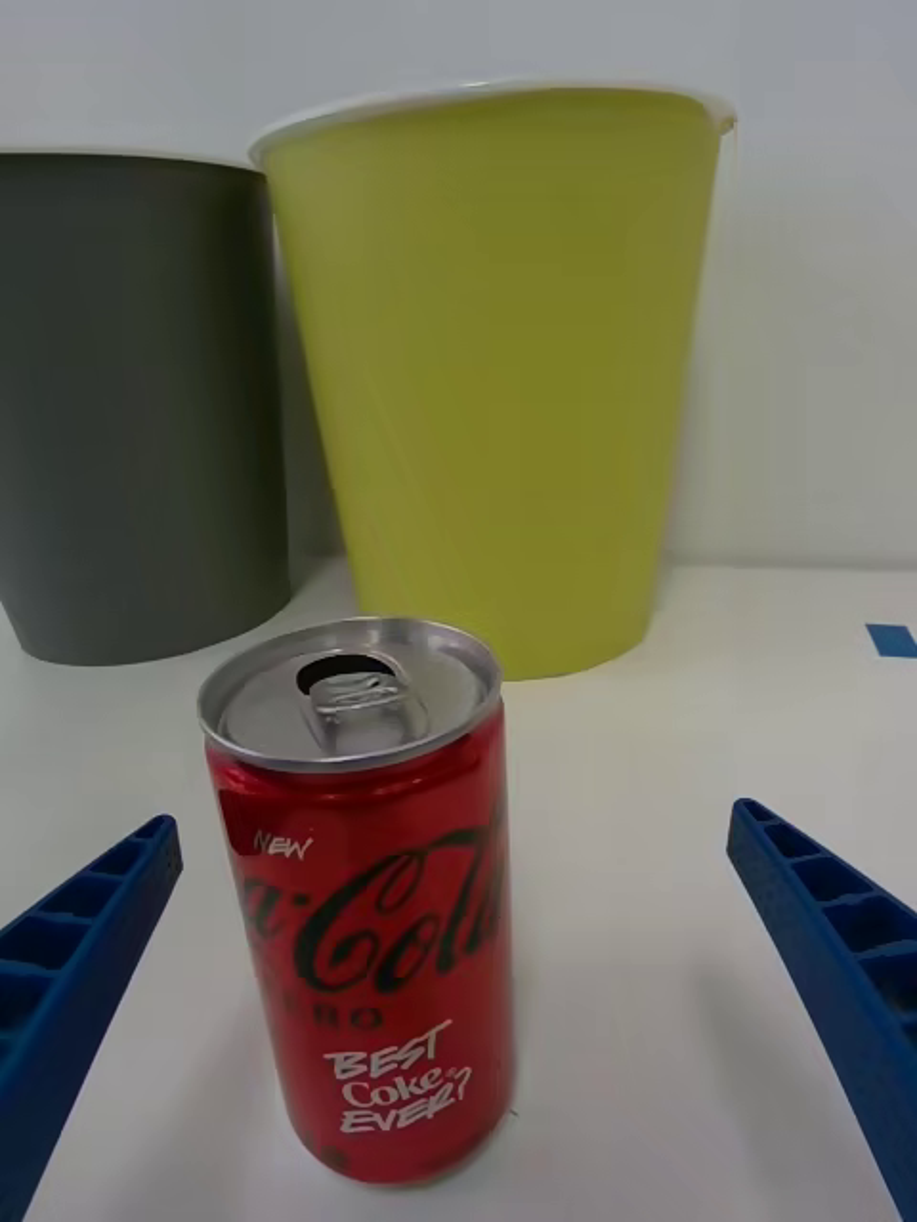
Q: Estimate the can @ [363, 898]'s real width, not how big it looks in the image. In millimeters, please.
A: Maybe 48 millimeters.
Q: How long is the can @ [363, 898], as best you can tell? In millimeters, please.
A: It measures roughly 111 millimeters.
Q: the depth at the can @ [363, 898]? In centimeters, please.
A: 11.6 centimeters from the camera.
